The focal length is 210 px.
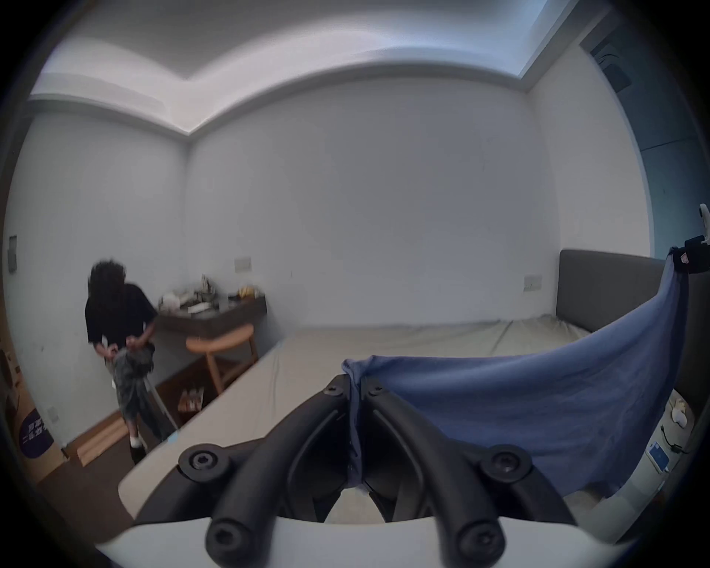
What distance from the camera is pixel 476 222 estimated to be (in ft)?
3.883

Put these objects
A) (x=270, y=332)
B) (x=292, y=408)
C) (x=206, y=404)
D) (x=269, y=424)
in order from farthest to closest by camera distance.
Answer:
1. (x=270, y=332)
2. (x=206, y=404)
3. (x=292, y=408)
4. (x=269, y=424)

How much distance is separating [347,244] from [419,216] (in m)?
0.500

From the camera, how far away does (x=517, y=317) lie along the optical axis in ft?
4.013

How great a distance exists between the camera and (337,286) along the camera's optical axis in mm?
1417

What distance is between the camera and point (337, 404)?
0.080 m

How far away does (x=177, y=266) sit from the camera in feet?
5.000

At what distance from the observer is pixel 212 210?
1.501 m

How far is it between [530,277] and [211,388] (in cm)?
254.4

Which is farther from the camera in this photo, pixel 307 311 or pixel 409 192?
pixel 307 311

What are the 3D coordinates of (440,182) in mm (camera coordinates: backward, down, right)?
(-1179, -660, 551)

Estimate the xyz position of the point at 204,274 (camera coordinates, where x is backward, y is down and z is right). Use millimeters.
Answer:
(-1625, -96, -1401)

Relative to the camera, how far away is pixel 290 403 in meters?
0.682

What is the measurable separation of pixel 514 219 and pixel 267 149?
1882 millimetres

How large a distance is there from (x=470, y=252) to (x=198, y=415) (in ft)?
5.456

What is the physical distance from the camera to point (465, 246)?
1223 mm

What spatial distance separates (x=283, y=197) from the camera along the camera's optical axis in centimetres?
137.4

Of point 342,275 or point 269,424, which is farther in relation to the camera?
point 342,275

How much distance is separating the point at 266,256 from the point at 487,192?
163.7 cm

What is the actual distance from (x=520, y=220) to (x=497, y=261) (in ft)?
1.155

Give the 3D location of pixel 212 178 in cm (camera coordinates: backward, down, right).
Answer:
(-145.2, -95.9, -129.4)

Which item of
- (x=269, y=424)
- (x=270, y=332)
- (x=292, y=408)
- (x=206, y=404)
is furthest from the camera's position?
(x=270, y=332)

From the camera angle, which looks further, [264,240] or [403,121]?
[264,240]
